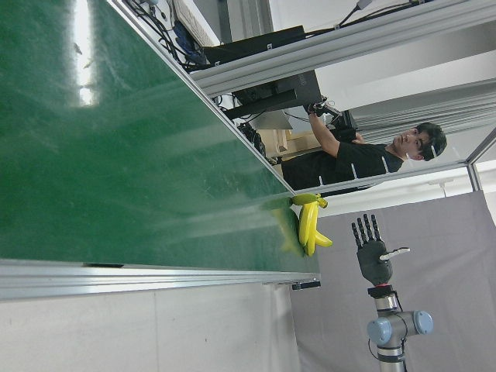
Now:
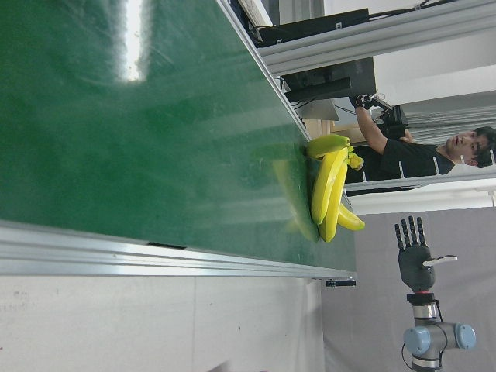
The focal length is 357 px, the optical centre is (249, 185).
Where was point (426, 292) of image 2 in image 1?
[385, 284]
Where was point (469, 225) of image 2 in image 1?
[419, 217]
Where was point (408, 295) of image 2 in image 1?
[369, 289]
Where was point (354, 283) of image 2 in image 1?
[319, 284]
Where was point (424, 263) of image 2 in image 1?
[381, 258]
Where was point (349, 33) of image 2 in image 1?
[281, 53]
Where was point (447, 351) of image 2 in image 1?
[409, 338]
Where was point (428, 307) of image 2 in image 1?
[388, 298]
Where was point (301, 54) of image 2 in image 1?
[238, 74]
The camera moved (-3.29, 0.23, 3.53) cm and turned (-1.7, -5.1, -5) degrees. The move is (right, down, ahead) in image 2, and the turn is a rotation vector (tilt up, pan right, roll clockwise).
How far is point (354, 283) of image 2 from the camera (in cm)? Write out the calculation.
Same point in image 1: (319, 284)
Lens distortion: small
Corrected for the turn = (319, 284) rotated by (1.7, 5.1, 5) degrees = (343, 282)
Shift in x = 343 - 354 = -11 px
Pixels from centre = 343 - 249 = 94 px
Depth = (focal length * move right - pixels from centre * move ahead) / shift = (357 * (-3.29) - 94 * 3.53) / (-11) = (-1174.53 - 331.82) / (-11) = -1506.35 / (-11) = 136.9 cm
